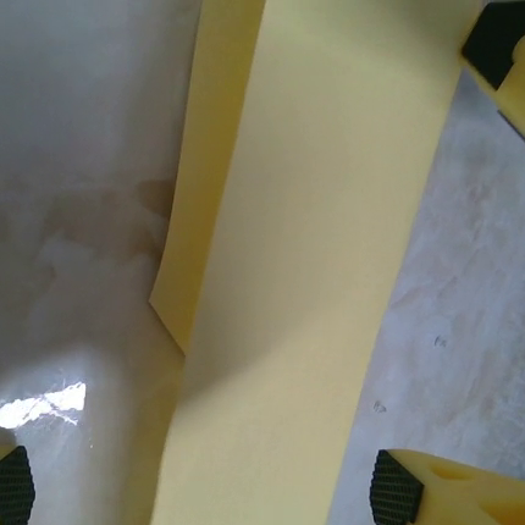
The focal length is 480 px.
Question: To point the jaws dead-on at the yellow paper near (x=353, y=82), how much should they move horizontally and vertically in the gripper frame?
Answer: The gripper should go 4.0 cm right and 6.7 cm up.

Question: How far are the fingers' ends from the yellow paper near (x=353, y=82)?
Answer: Close to 10.5 cm.

